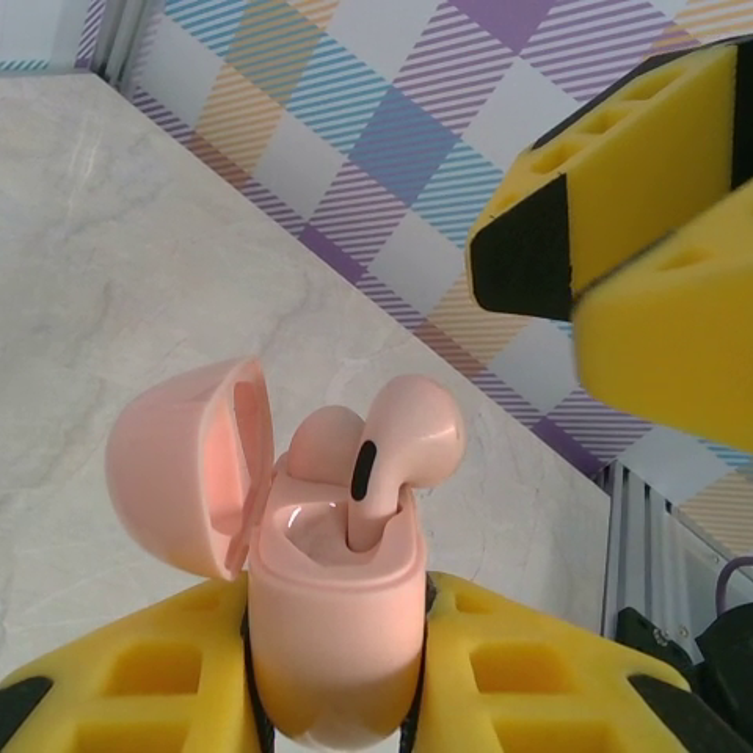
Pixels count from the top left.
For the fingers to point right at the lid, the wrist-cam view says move up.
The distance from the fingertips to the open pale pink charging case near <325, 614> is 3 centimeters.
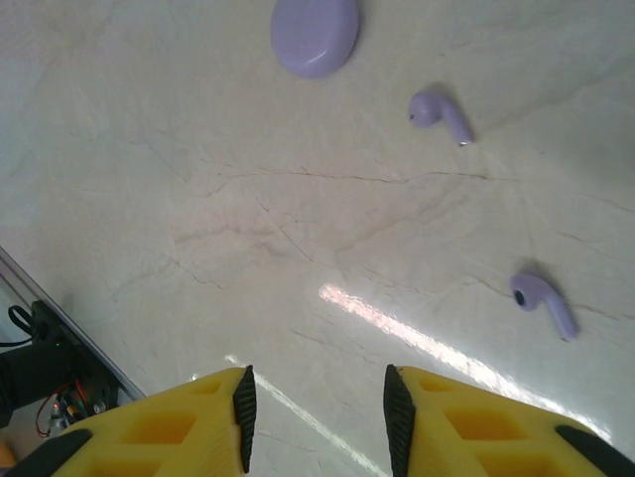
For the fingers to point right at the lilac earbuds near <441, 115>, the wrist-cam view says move up.
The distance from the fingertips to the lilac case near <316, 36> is 17 centimeters.
